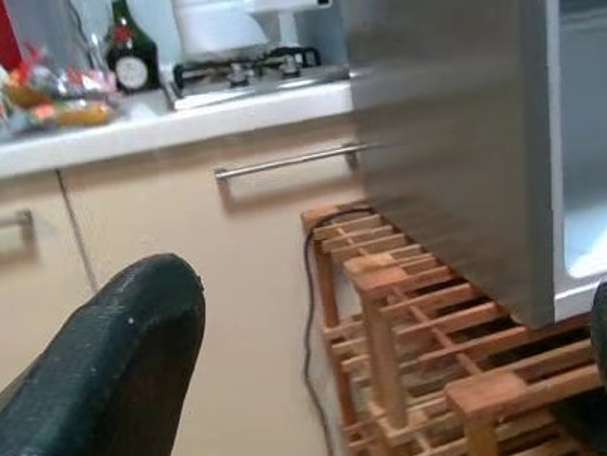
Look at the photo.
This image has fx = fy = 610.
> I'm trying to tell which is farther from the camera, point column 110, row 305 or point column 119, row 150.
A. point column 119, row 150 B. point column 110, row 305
A
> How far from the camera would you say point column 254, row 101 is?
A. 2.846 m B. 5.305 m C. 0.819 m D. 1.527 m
C
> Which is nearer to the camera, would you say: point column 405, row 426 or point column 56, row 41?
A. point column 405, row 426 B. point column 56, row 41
A
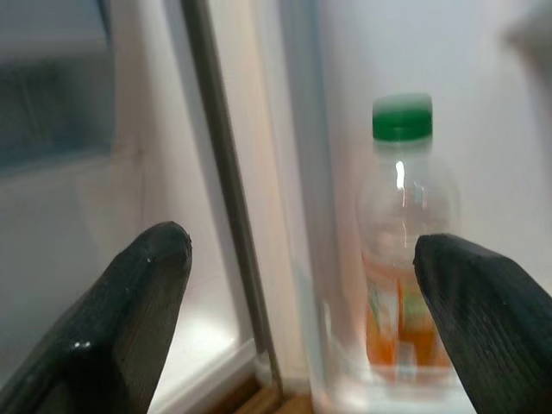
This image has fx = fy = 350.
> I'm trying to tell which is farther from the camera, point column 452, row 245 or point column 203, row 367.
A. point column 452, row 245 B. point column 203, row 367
B
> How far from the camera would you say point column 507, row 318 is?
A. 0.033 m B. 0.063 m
B
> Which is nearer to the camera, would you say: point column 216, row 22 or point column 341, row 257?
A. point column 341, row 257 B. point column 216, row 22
B
